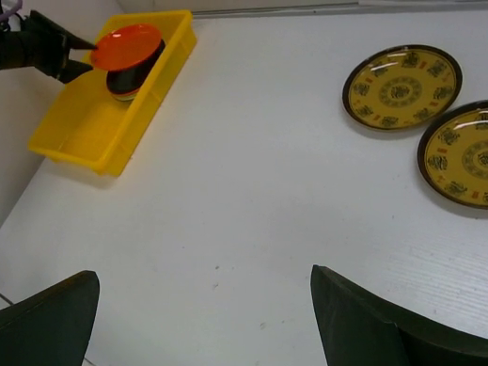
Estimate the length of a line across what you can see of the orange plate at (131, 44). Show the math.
Real size: about 14.8 cm
Opposite edges: (91, 61), (160, 34)
Apparent size = sqrt((160 - 91)^2 + (61 - 34)^2) = 74 px
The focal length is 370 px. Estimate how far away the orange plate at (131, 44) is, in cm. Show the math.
Depth = focal length * real size / apparent size = 370 * 14.8 / 74 = 74.0 cm
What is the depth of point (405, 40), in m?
0.556
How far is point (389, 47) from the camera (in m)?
0.563
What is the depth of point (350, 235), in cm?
47.0
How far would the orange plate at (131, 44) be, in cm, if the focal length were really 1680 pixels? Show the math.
Depth = focal length * real size / apparent size = 1680 * 14.8 / 74 = 336.0 cm
